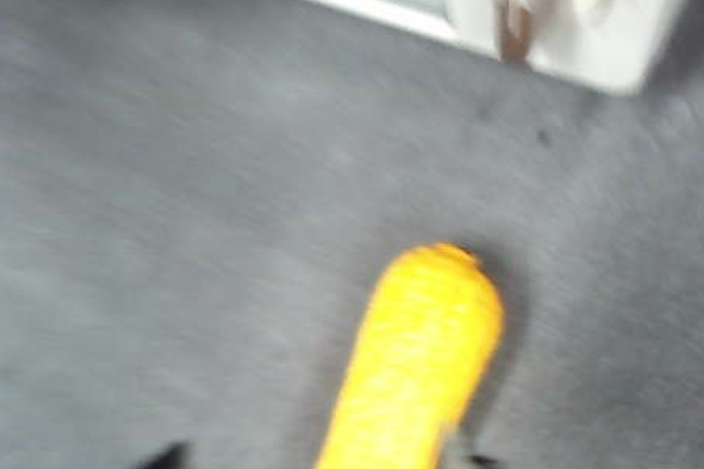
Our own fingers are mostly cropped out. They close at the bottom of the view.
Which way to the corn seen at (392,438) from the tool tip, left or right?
In this image, the corn seen at (392,438) sits on the gripper's right.
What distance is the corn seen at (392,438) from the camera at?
The picture puts the corn seen at (392,438) at a depth of 220 millimeters.
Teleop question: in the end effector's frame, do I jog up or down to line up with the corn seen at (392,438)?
In the end effector's frame, pointing straight at the corn seen at (392,438) requires the gripper to move down.
